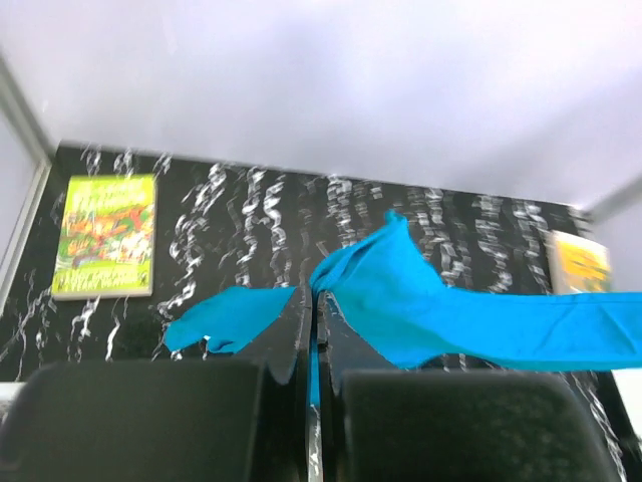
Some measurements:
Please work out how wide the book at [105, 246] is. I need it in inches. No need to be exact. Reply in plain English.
The physical width of the book at [105, 246] comes out to 5 in.
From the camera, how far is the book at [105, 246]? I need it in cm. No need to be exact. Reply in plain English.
Measured from the camera, the book at [105, 246] is 59 cm away.
